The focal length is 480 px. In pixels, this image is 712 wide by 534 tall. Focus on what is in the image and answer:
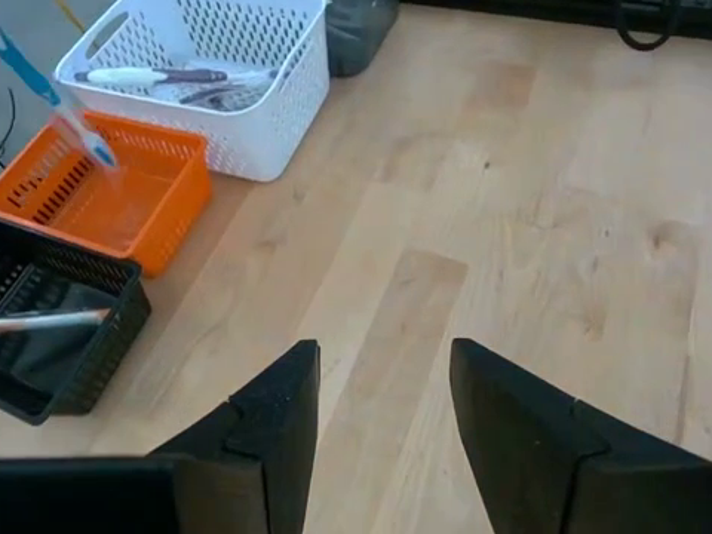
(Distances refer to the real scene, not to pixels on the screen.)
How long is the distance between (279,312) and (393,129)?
7.48 inches

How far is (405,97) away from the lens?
43.6cm

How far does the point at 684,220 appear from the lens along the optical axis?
0.34m

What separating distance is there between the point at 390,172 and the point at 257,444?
0.35 m

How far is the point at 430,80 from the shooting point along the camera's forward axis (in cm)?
44.3

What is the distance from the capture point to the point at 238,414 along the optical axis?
0.227 ft

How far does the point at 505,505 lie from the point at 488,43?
0.47 m

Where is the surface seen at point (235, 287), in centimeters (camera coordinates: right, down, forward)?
(-9.0, 1.5, 35.6)

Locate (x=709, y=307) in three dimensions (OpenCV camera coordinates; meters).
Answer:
(0.223, 0.026, 0.308)

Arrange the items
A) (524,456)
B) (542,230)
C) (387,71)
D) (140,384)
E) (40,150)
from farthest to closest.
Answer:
(387,71), (40,150), (542,230), (140,384), (524,456)

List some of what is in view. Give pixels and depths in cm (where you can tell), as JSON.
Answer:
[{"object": "brush", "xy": [48, 86]}, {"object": "white bin", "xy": [180, 74], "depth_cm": 39.4}]

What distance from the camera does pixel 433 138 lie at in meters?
0.41

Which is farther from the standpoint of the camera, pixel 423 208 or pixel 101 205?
pixel 101 205

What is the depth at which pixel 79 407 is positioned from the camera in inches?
11.61

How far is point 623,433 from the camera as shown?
0.215 feet

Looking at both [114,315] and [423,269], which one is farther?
[423,269]

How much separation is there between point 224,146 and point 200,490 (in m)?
0.35

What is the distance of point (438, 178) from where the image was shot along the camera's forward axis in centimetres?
38.5
